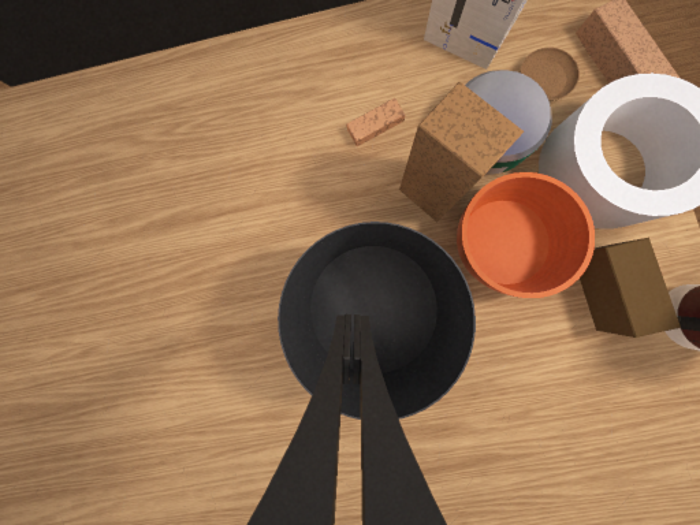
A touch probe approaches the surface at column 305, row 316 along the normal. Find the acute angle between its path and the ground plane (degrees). 2
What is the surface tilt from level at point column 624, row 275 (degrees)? 1
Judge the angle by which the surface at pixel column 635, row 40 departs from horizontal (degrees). 0
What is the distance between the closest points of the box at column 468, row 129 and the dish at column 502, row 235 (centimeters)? 0.7
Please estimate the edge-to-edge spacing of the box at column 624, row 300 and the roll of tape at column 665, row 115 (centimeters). 1.5
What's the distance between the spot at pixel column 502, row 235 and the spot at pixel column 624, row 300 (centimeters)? 9.9
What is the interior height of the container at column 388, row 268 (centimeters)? 9.1
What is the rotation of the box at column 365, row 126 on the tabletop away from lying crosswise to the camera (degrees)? 28
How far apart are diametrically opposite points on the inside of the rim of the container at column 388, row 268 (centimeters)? 12.1
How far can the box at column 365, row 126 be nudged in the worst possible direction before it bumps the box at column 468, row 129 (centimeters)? 4.8
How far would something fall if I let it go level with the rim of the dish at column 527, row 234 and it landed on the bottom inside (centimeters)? 3.8
